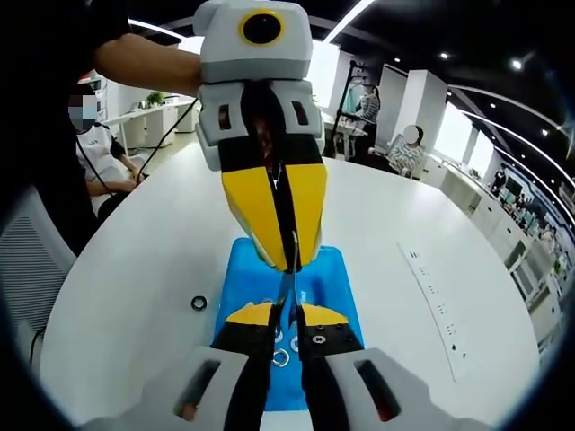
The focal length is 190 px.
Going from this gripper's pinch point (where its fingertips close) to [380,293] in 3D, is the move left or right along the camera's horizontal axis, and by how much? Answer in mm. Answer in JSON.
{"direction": "right", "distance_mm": 127}

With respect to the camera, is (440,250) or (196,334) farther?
(440,250)

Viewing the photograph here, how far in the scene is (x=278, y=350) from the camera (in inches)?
6.08

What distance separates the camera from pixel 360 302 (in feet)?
0.72

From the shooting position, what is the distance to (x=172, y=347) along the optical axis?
0.433 ft

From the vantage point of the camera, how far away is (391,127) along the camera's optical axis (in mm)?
3483

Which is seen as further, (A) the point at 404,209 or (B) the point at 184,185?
(A) the point at 404,209

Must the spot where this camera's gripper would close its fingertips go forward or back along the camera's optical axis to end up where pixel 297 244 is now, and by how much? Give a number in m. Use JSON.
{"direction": "back", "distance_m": 0.045}

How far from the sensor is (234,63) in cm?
8.7

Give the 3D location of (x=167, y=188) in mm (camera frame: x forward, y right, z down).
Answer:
(351, -262, -69)

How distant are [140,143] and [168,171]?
341.1 cm

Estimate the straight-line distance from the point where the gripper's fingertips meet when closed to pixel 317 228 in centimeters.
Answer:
7.2

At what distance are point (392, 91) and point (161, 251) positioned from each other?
4735 millimetres

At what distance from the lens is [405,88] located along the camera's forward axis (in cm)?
293.2

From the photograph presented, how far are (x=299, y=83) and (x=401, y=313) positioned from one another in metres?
0.29

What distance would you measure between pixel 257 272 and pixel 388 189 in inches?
20.70

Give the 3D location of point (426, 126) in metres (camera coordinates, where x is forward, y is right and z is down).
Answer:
(2.853, 2.909, -1.970)

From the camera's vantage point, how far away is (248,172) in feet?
0.28

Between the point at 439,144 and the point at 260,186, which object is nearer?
the point at 260,186

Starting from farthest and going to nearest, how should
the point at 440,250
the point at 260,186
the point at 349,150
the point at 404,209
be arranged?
the point at 349,150 > the point at 404,209 > the point at 440,250 > the point at 260,186

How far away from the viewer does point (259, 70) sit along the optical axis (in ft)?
0.32

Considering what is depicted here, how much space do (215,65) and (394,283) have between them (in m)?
0.34

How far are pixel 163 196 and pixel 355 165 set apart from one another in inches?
25.22

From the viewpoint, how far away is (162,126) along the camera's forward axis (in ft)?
7.74

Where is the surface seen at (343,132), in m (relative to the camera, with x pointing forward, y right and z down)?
(1.883, 0.614, -0.964)

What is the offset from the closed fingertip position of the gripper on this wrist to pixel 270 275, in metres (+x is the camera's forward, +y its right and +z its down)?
(0.103, -0.025, 0.007)

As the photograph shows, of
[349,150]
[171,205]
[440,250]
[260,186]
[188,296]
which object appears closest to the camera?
[260,186]
